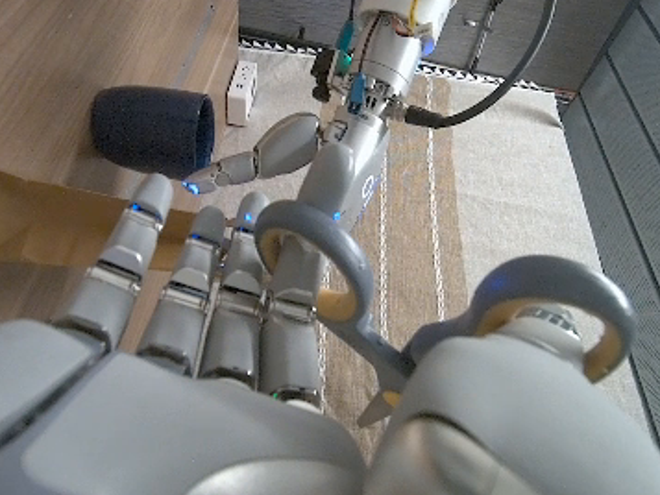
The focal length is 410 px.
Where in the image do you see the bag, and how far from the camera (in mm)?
(45, 224), 295 mm

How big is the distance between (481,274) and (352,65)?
56.7cm

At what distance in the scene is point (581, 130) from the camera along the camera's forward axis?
2.27 m

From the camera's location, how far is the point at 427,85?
114.6 cm

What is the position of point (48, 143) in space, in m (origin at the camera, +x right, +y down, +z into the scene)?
(-0.233, -0.079, 0.327)

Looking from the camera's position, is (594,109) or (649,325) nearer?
(649,325)

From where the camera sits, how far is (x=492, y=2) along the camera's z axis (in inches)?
79.77

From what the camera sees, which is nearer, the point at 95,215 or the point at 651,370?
the point at 95,215

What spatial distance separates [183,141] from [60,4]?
0.13 metres

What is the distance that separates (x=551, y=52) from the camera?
2205 millimetres

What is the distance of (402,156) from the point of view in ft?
3.23

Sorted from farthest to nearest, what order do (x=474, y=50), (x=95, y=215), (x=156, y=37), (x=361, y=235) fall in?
(x=474, y=50), (x=361, y=235), (x=156, y=37), (x=95, y=215)

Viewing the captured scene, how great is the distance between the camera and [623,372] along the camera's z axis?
0.76 meters

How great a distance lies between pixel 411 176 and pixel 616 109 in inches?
64.51

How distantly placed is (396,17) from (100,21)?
10.82 inches

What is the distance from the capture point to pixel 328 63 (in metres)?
0.40

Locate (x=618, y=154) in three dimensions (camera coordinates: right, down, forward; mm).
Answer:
(1260, -369, 1981)

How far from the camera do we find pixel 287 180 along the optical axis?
896 mm
